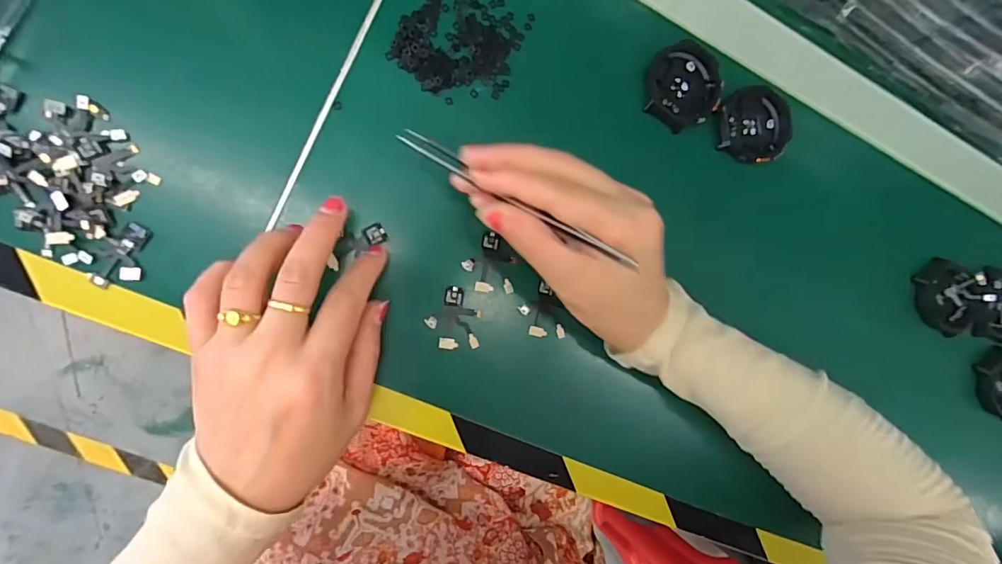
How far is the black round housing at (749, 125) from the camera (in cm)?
30.8
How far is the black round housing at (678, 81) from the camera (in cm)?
29.7
